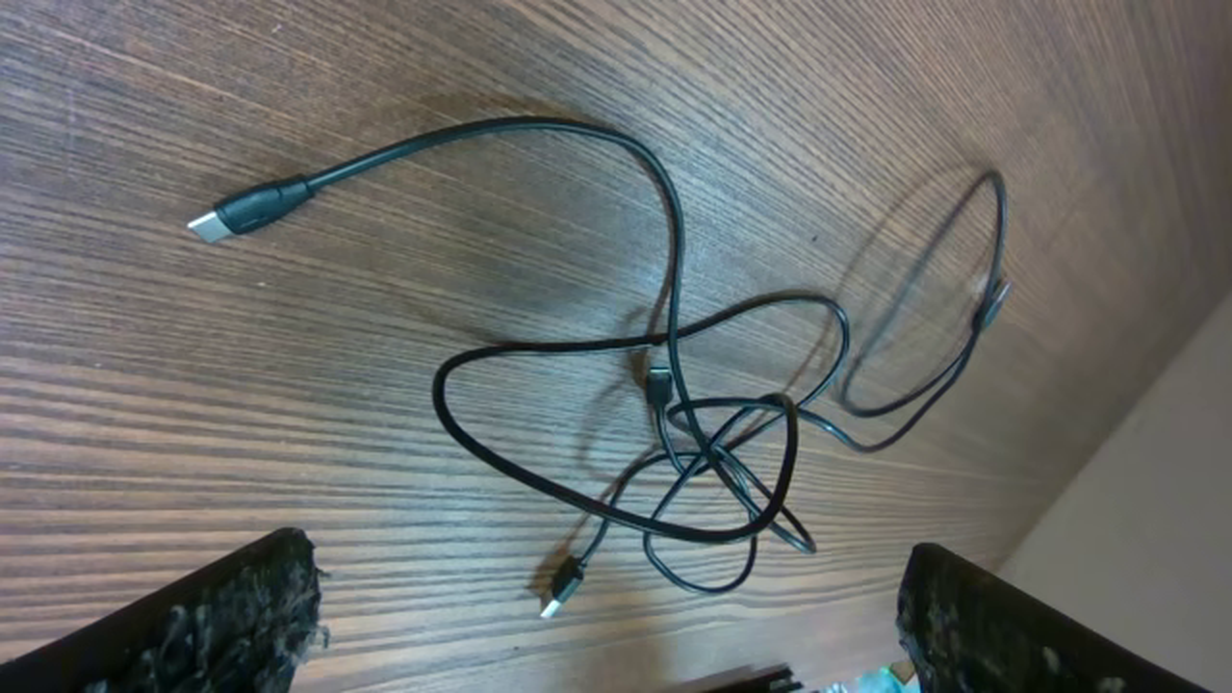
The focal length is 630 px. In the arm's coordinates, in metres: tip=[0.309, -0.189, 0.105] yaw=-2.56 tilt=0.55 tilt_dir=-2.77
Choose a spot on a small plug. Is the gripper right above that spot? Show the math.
Small plug: pixel (566, 578)
Going straight down, the gripper lands at: (403, 272)
Error right in the image ≈ 0.047 m
Error up in the image ≈ -0.170 m
Image right, in the arm's axes = (cos(yaw), sin(yaw)) = (cos(-2.56), sin(-2.56)) = (-0.836, -0.549)
Image up, in the arm's axes = (-sin(yaw), cos(yaw)) = (0.549, -0.836)
Move = error right * image right + error up * image up = 0.047 * (-0.836, -0.549) + (-0.170) * (0.549, -0.836) = (-0.133, 0.116) m
Goal = tip + move = (0.309, -0.189) + (-0.133, 0.116) = (0.176, -0.073) m
Distance to move = sqrt((-0.133)^2 + 0.116^2) = 0.176 m
Lined up (within 0.02 m)? 0.176 >= 0.02, so no
